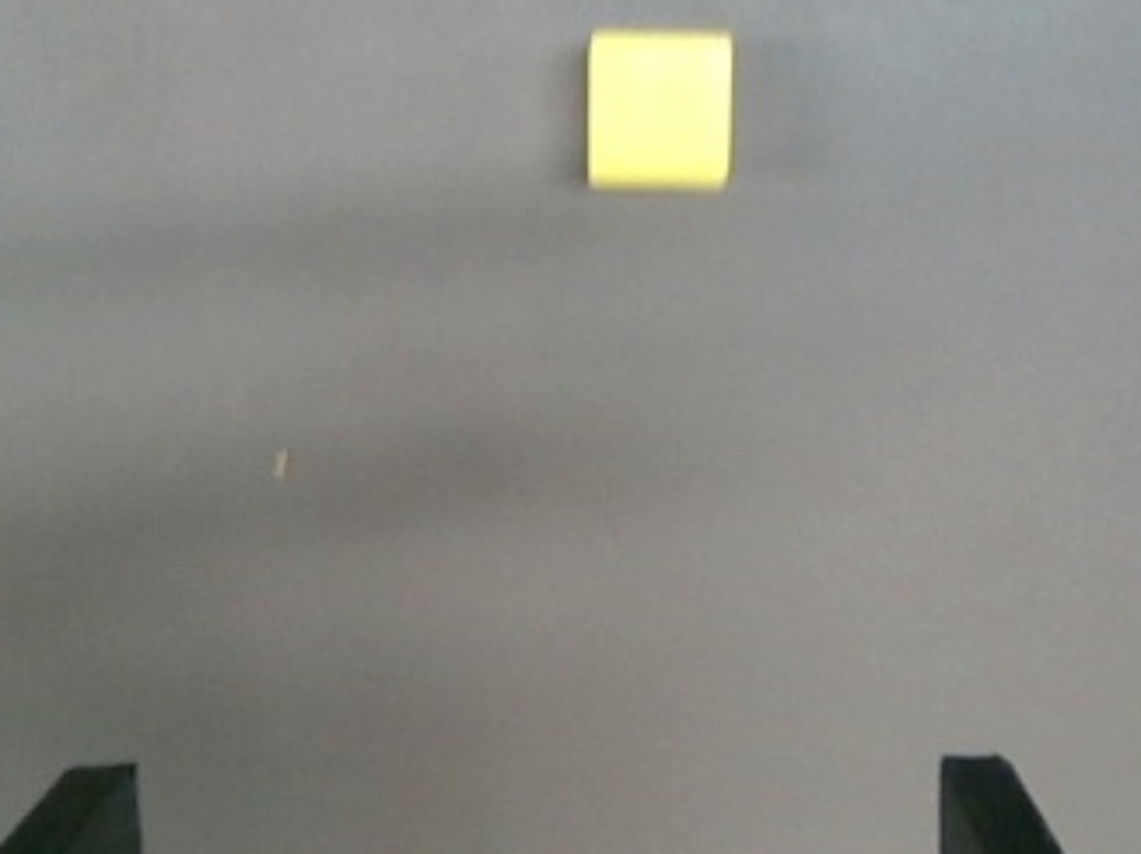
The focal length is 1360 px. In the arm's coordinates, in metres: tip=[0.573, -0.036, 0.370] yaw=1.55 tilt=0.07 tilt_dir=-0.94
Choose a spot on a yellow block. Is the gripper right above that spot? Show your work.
Yellow block: at (659, 131)
Going straight down, the gripper lands at: (648, 295)
Offset right in the image ≈ 0.007 m
Offset up in the image ≈ 0.065 m
Image right, in the arm's axes = (cos(yaw), sin(yaw)) = (cos(1.55), sin(1.55)) = (0.021, 1.000)
Image up, in the arm's axes = (-sin(yaw), cos(yaw)) = (-1.000, 0.021)
Move = offset right × image right + offset up × image up = 0.007 × (0.021, 1.000) + 0.065 × (-1.000, 0.021) = (-0.065, 0.008) m
Goal = tip + move = (0.573, -0.036) + (-0.065, 0.008) = (0.508, -0.028) m
Distance to move = √((-0.065)² + 0.008²) = 0.065 m
Lined up (within 0.02 m)? 0.065 ≥ 0.02, so no
